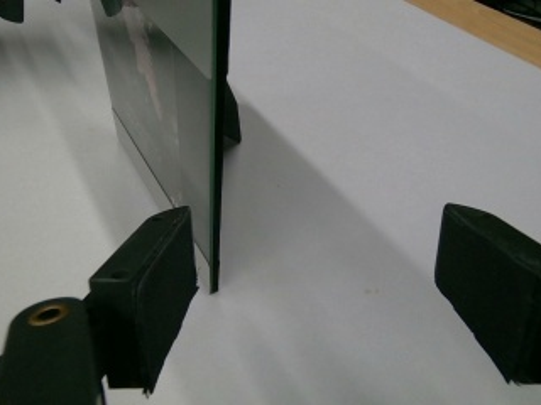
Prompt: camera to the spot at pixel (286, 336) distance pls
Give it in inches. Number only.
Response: 7.6

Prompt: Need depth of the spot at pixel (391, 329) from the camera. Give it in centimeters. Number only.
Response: 19.0

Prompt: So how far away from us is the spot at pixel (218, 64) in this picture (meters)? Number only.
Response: 0.112

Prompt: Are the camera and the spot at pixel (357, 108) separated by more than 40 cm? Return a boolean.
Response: false

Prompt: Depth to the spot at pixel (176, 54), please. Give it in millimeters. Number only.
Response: 135

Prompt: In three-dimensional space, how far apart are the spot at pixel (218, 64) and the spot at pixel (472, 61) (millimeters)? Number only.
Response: 298

